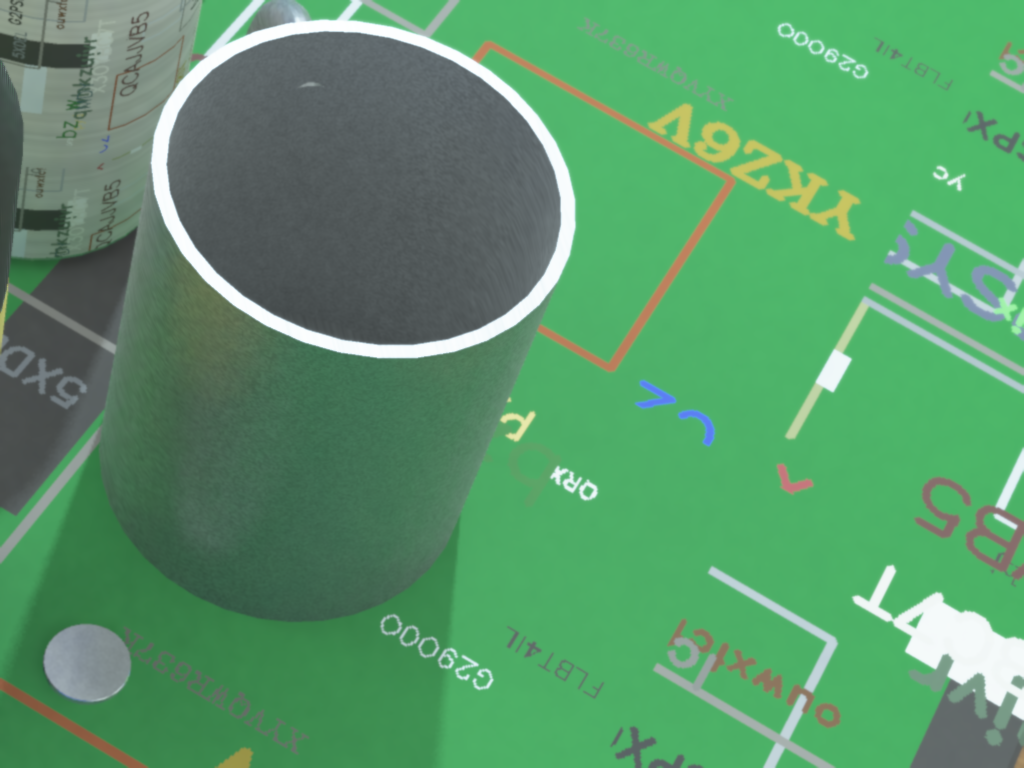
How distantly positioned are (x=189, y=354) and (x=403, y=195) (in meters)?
0.090

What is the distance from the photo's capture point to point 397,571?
0.575 meters

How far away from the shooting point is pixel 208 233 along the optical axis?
581 millimetres

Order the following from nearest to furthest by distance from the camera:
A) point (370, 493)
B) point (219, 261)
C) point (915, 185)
point (370, 493), point (219, 261), point (915, 185)

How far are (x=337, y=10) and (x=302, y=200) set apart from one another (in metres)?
0.125

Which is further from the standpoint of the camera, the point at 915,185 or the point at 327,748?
the point at 915,185

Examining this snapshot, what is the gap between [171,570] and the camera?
1.880ft

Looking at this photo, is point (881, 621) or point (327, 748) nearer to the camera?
point (327, 748)

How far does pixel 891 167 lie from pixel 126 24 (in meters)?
0.257

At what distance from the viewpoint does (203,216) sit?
573 mm

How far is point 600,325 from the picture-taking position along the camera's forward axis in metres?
0.652

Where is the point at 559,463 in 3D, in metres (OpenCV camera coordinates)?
(0.012, 0.021, 0.623)

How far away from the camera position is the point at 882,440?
2.140 ft

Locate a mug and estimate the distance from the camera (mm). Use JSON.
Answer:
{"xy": [341, 243], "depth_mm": 600}

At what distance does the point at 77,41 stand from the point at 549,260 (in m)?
0.121

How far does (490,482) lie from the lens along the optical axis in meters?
0.614

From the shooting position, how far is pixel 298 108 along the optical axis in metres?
0.557

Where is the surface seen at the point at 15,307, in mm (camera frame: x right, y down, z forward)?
(-126, -19, 610)
